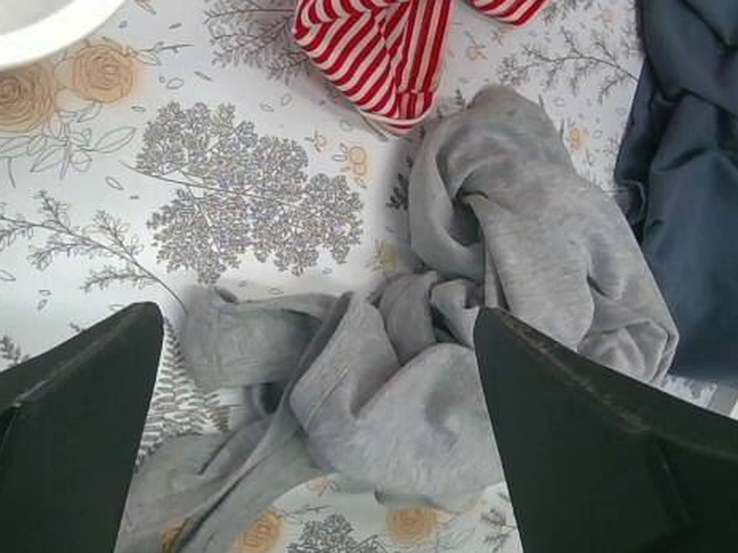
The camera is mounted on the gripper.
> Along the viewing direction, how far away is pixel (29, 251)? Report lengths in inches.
It's about 10.5 inches away.
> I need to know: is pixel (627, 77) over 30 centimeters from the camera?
yep
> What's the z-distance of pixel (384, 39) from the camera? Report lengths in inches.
It's 13.4 inches away.
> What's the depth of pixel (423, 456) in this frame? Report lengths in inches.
About 12.6 inches from the camera.
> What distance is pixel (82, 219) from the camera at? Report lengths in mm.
Depth: 277 millimeters.
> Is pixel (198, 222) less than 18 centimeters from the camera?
nope
